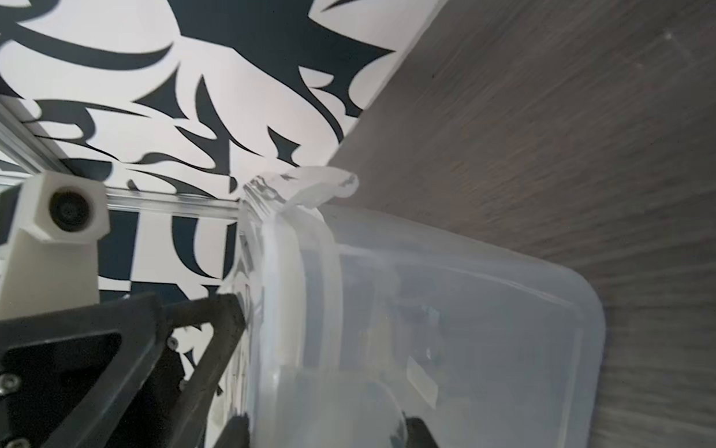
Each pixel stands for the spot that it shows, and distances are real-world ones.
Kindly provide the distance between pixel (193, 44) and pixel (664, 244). 37.2 centimeters
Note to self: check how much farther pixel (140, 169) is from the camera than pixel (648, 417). 50.9 centimeters
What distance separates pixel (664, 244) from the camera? 11.5 centimeters
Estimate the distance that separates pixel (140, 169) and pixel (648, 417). 69.0 centimeters
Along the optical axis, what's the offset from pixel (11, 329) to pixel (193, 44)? 22.4 centimeters
